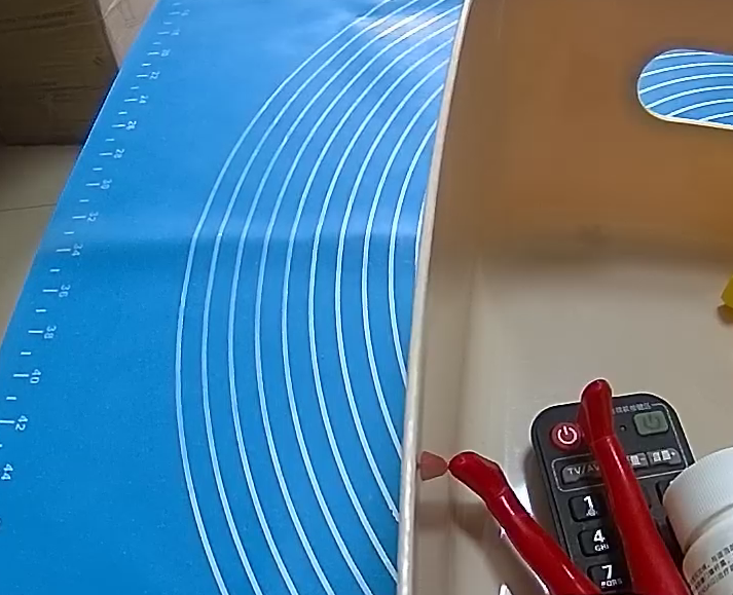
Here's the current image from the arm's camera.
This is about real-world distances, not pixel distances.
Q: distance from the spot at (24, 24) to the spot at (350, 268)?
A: 82.2cm
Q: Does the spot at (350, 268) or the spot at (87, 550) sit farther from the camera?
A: the spot at (350, 268)
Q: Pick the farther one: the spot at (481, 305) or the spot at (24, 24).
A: the spot at (24, 24)
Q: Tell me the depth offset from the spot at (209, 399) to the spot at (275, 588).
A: -4.2cm
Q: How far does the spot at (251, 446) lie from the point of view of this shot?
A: 25.0cm
